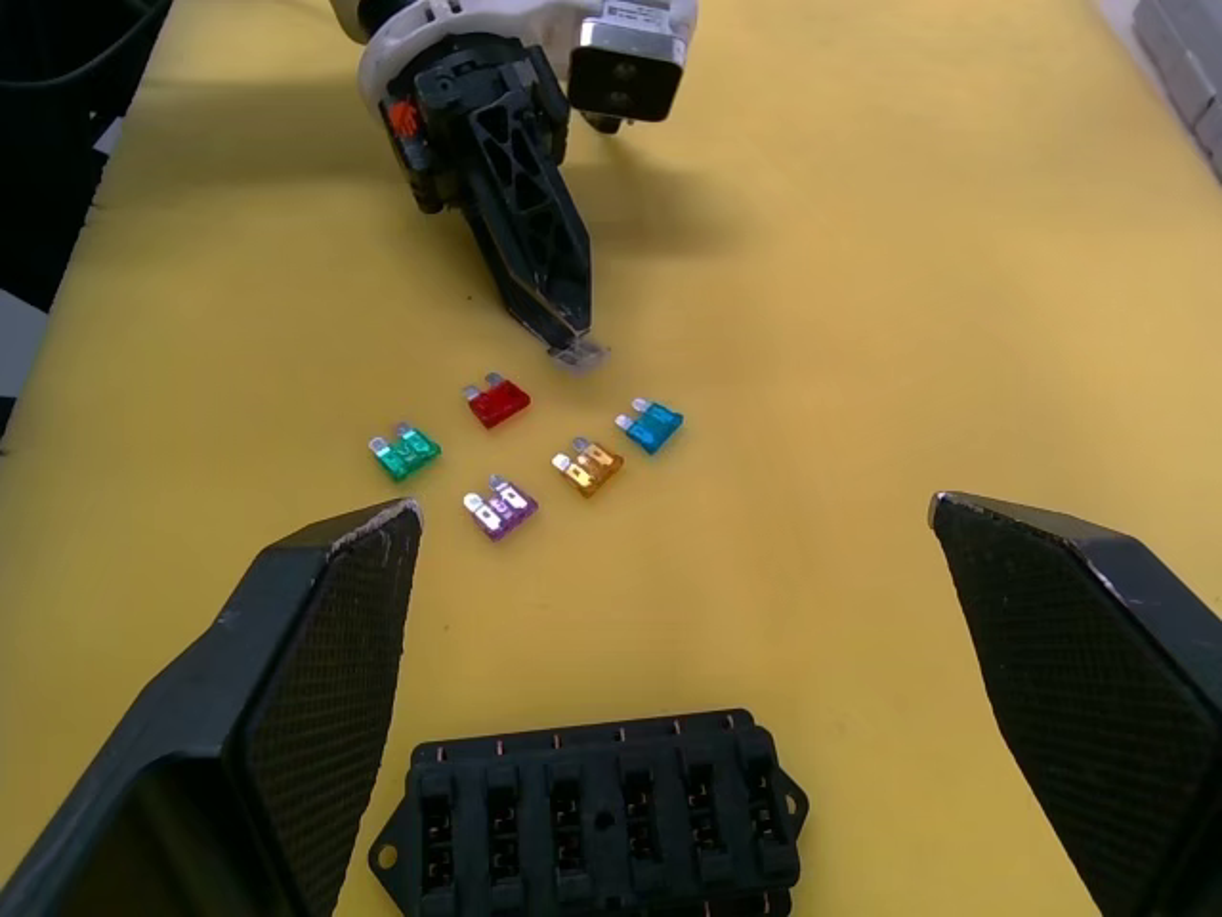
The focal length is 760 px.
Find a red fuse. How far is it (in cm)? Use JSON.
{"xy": [503, 400], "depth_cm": 25.9}
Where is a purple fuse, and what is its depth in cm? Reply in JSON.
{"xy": [499, 514], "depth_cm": 23.8}
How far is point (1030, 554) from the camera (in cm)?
8.2
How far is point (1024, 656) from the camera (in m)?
0.083
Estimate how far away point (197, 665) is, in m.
0.062
